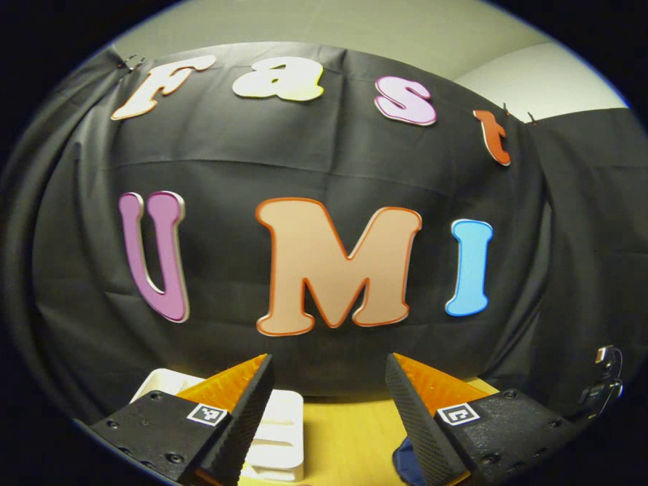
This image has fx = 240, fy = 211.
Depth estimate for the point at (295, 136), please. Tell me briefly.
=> I'd say 45.4 cm.
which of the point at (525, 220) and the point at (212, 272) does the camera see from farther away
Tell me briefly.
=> The point at (525, 220).
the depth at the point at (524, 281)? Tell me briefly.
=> About 54.2 cm from the camera.
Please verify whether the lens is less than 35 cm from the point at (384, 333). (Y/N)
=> N
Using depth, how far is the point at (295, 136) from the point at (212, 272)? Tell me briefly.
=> About 36.4 cm apart.
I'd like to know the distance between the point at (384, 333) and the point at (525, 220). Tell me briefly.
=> Best guess: 61.9 cm.
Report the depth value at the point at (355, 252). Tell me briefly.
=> I'd say 44.7 cm.
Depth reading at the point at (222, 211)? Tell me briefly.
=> 42.3 cm or so.
